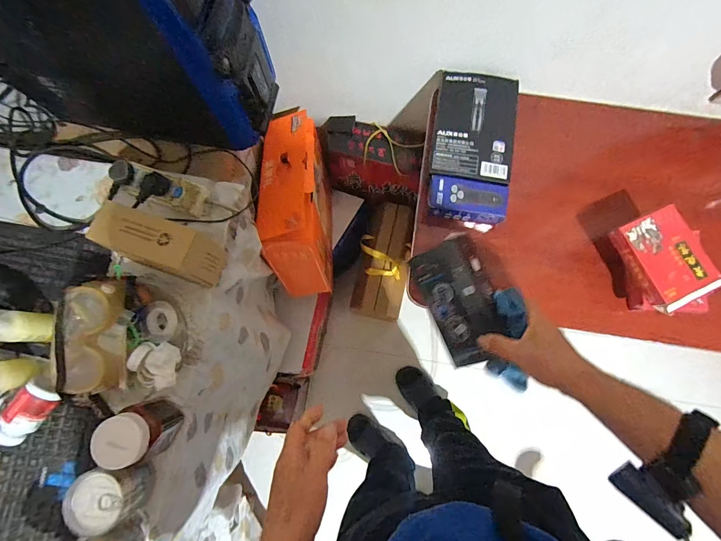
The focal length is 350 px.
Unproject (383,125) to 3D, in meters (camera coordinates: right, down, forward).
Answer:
(0.070, -0.436, 1.065)

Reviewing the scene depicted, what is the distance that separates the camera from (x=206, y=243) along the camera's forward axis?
0.544 meters

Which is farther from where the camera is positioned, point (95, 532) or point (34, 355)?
point (34, 355)

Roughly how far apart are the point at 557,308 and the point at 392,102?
712 millimetres

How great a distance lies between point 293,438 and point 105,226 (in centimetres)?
39.8

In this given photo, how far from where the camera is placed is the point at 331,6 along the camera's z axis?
90.8cm

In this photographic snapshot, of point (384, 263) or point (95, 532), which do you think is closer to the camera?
point (95, 532)

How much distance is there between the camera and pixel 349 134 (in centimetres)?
106.9

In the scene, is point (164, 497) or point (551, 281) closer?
point (164, 497)

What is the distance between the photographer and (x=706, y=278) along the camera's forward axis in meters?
0.664

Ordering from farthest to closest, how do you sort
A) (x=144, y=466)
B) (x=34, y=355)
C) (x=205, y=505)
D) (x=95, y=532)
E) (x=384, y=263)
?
(x=384, y=263) > (x=205, y=505) > (x=34, y=355) > (x=144, y=466) > (x=95, y=532)

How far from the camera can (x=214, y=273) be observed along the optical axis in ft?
1.912

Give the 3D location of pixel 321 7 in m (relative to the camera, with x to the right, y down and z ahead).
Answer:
(-0.100, -0.679, 0.917)

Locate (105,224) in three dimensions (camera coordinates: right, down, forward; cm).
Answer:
(-36.5, -6.6, 50.8)

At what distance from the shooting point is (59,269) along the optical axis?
618 millimetres

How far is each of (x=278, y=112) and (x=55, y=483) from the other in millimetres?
970

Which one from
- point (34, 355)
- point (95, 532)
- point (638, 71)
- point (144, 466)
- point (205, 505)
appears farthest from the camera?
point (638, 71)

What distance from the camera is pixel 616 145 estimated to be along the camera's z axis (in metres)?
0.883

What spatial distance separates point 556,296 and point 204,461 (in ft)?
2.659

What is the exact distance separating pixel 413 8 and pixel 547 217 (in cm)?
60.0

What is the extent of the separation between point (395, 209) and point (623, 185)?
608 mm

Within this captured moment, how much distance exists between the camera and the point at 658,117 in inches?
33.84

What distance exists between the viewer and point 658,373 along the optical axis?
5.190 feet
